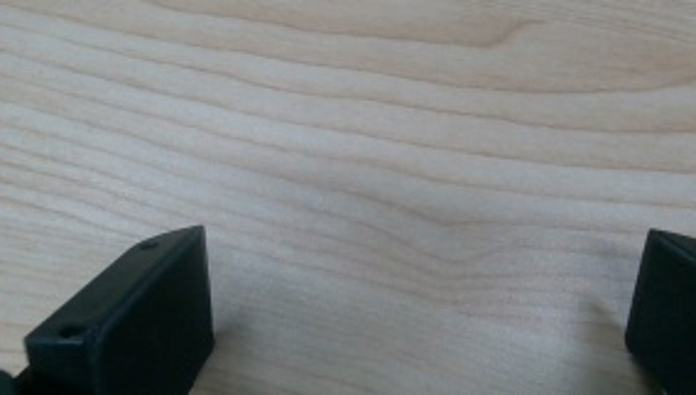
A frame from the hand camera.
Q: Give me the depth of point <268, 293>. No need to be exact. Reply in plain English.
A: Maybe 4 inches.
Q: Does point <515, 369> fall at a range of less than 8 inches from the camera?
A: Yes.
Q: Range to point <427, 320>? No need to be exact. Reply in plain English.
A: 4 inches or so.
Q: I'm trying to tell which is farther from the camera, point <302, 329> or point <317, 133>. Reply in plain English.
A: Point <317, 133> is the more distant one.
Q: Could you estimate how far point <229, 150> is from the camera? No need to be exact. Reply in plain English.
A: Somewhere near 5 inches.
Q: please estimate depth for point <591, 72>
No need to be exact. Reply in plain English.
A: Roughly 5 inches.
Q: From point <591, 72>, how far is point <229, 150>? No need to be exact. Reply in plain English.
A: Just about 4 inches.
